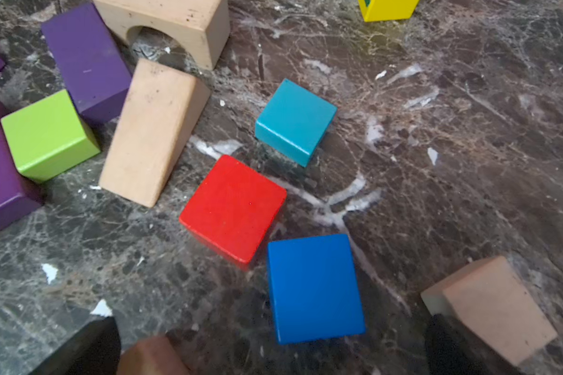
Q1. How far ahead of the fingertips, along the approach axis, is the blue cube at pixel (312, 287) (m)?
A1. Around 0.014 m to go.

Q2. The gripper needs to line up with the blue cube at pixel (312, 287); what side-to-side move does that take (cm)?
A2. Close to 1.5 cm right.

